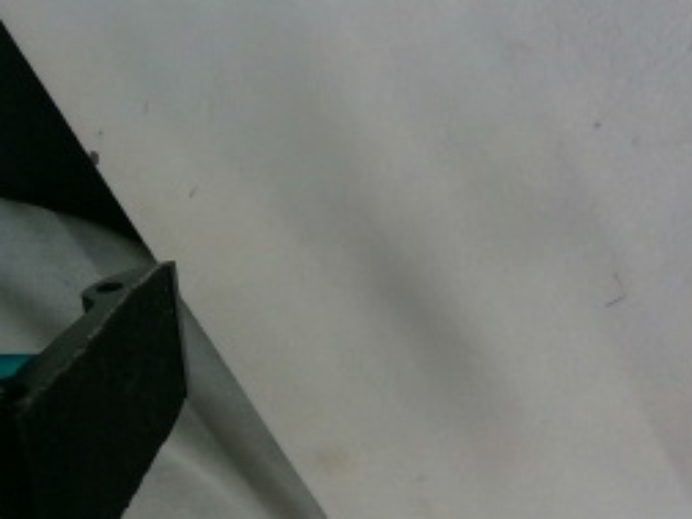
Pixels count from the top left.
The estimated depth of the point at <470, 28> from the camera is 13.3 centimeters.
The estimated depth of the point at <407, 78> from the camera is 13.8 centimeters.
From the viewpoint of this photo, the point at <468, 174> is 14.1 centimeters away.
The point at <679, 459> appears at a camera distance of 14.9 centimeters.
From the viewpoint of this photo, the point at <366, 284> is 15.1 centimeters away.
